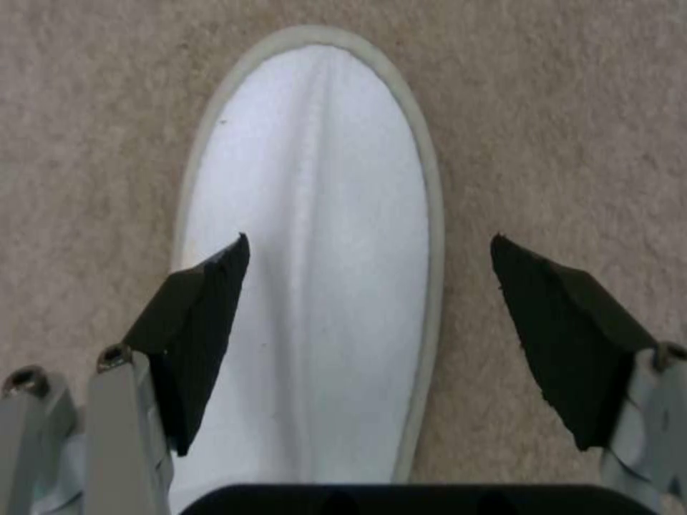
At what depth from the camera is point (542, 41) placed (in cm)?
14.1

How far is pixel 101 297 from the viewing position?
0.150 metres

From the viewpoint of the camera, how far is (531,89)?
0.140 metres

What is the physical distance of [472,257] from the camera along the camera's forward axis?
13.8 centimetres

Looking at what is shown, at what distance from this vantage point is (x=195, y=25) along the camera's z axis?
0.155m

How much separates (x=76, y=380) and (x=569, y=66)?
0.752 feet

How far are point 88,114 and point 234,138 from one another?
70mm

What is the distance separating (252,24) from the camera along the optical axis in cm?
15.3

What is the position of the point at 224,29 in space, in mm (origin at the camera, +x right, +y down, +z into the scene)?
(-53, -75, 153)

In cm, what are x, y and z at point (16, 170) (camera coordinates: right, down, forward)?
(-15.0, -2.9, 15.8)

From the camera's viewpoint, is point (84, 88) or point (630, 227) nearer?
point (630, 227)

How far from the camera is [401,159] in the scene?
147mm

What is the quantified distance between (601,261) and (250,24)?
0.533 ft

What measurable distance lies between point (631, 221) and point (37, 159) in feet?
0.833

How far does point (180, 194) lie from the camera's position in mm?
151

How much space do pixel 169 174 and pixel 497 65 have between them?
14.4 centimetres

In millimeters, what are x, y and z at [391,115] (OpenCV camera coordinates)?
(20, -45, 147)

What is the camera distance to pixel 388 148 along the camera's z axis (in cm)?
14.7

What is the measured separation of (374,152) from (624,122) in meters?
0.099
